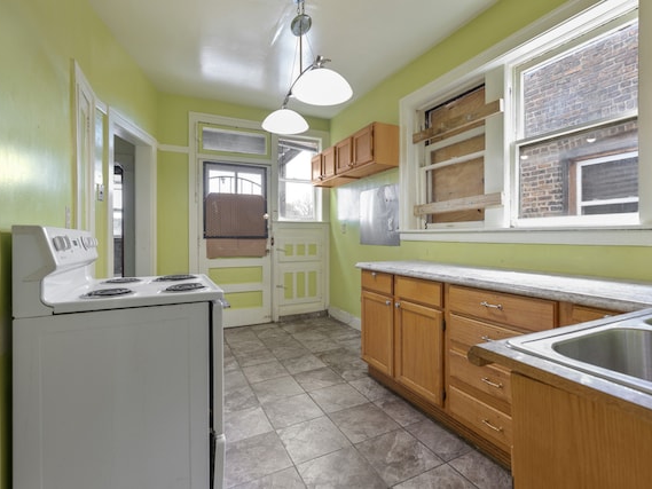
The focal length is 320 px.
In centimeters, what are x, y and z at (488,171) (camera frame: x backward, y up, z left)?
(-235, 53, -119)

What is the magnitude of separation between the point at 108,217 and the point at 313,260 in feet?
8.42

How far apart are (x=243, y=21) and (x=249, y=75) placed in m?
0.86

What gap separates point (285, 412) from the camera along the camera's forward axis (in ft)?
7.04

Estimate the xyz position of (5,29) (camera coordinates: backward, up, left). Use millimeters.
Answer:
(-1126, 735, 1094)

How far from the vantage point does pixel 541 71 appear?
210cm

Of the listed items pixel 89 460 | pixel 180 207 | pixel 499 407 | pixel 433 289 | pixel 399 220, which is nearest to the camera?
pixel 89 460

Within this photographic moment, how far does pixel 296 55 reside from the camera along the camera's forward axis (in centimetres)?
297

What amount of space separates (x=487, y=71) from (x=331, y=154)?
184 centimetres

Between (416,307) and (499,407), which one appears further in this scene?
(416,307)

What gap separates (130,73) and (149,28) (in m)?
0.57

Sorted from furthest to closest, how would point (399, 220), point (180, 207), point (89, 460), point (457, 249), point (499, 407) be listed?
1. point (180, 207)
2. point (399, 220)
3. point (457, 249)
4. point (499, 407)
5. point (89, 460)

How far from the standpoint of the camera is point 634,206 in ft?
5.42

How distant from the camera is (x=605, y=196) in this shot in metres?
1.77

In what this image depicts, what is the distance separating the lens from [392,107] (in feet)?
10.9

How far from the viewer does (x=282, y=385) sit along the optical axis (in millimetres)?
2535

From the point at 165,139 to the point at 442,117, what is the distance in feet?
10.0

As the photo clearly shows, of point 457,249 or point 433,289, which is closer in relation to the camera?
point 433,289

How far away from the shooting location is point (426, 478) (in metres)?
1.54

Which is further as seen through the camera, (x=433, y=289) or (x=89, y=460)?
(x=433, y=289)

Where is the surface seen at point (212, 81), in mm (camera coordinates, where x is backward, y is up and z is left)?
(-3513, 1750, 1218)

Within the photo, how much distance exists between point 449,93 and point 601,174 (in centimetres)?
137

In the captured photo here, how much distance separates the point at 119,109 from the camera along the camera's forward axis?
2.71 metres
